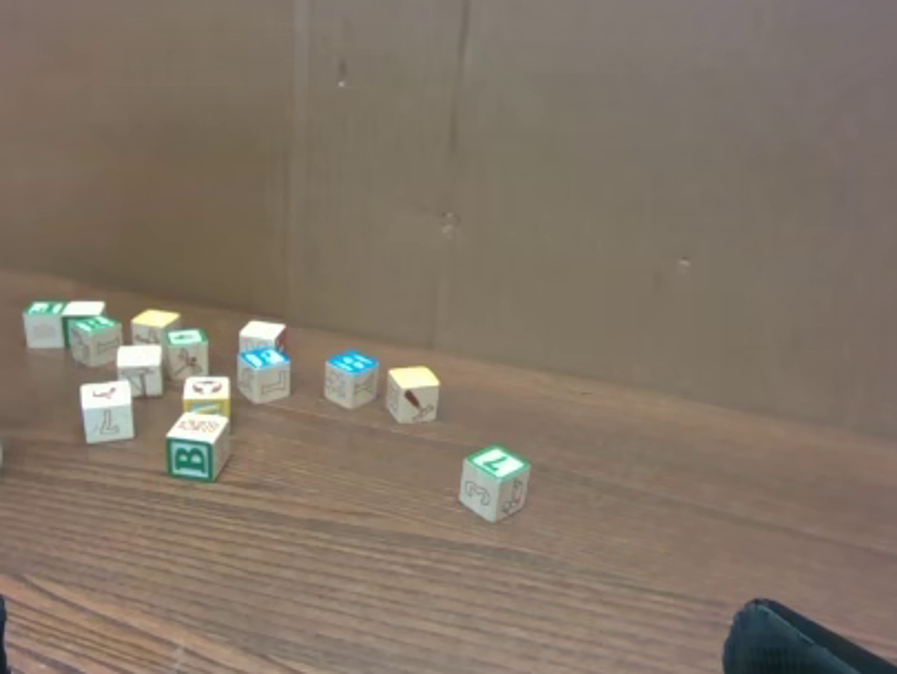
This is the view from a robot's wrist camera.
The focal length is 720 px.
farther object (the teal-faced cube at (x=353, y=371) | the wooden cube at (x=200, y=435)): The teal-faced cube
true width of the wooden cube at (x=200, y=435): 37 mm
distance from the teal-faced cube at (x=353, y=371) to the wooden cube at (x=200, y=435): 135 mm
